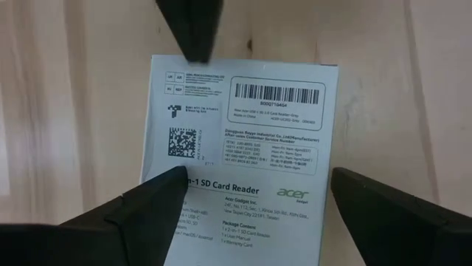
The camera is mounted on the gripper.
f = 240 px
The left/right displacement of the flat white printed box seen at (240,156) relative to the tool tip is 0.9 centimeters left.
